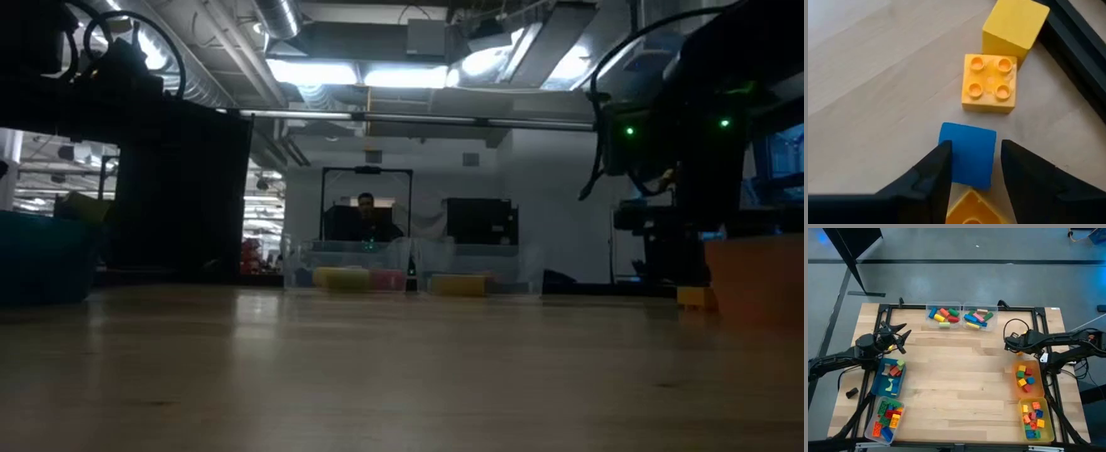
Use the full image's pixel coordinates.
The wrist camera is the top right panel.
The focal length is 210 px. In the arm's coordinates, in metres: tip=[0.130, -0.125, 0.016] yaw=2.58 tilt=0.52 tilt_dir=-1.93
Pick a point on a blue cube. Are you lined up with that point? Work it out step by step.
Blue cube: pixel (968, 153)
Going straight down, the gripper lands at: (982, 149)
Offset right in the image ≈ -0.007 m
Offset up in the image ≈ -0.002 m
Image right, in the arm's axes = (cos(yaw), sin(yaw)) = (cos(2.58), sin(2.58)) = (-0.846, 0.533)
Image up, in the arm's axes = (-sin(yaw), cos(yaw)) = (-0.533, -0.846)
Move = offset right * image right + offset up * image up = -0.007 * (-0.846, 0.533) + (-0.002) * (-0.533, -0.846) = (0.007, -0.002) m
Goal = tip + move = (0.130, -0.125) + (0.007, -0.002) = (0.137, -0.127) m
Length of the move = sqrt(0.007^2 + (-0.002)^2) = 0.007 m
Lined up (within 0.02 m)? 0.007 < 0.02, so yes
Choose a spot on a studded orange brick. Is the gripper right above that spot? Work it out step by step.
Studded orange brick: pixel (989, 83)
Going straight down, the gripper lands at: (982, 149)
Offset right in the image ≈ 0.005 m
Offset up in the image ≈ 0.039 m
Image right, in the arm's axes = (cos(yaw), sin(yaw)) = (cos(2.58), sin(2.58)) = (-0.846, 0.533)
Image up, in the arm's axes = (-sin(yaw), cos(yaw)) = (-0.533, -0.846)
Move = offset right * image right + offset up * image up = 0.005 * (-0.846, 0.533) + 0.039 * (-0.533, -0.846) = (-0.025, -0.030) m
Goal = tip + move = (0.130, -0.125) + (-0.025, -0.030) = (0.105, -0.155) m
Length of the move = sqrt((-0.025)^2 + (-0.030)^2) = 0.039 m
Lined up (within 0.02 m)? 0.039 >= 0.02, so no
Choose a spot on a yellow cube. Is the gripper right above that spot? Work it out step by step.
Yellow cube: pixel (1014, 26)
Going straight down, the gripper lands at: (982, 149)
Offset right in the image ≈ 0.019 m
Offset up in the image ≈ 0.071 m
Image right, in the arm's axes = (cos(yaw), sin(yaw)) = (cos(2.58), sin(2.58)) = (-0.846, 0.533)
Image up, in the arm's axes = (-sin(yaw), cos(yaw)) = (-0.533, -0.846)
Move = offset right * image right + offset up * image up = 0.019 * (-0.846, 0.533) + 0.071 * (-0.533, -0.846) = (-0.054, -0.050) m
Goal = tip + move = (0.130, -0.125) + (-0.054, -0.050) = (0.076, -0.175) m
Length of the move = sqrt((-0.054)^2 + (-0.050)^2) = 0.074 m
Lined up (within 0.02 m)? 0.074 >= 0.02, so no
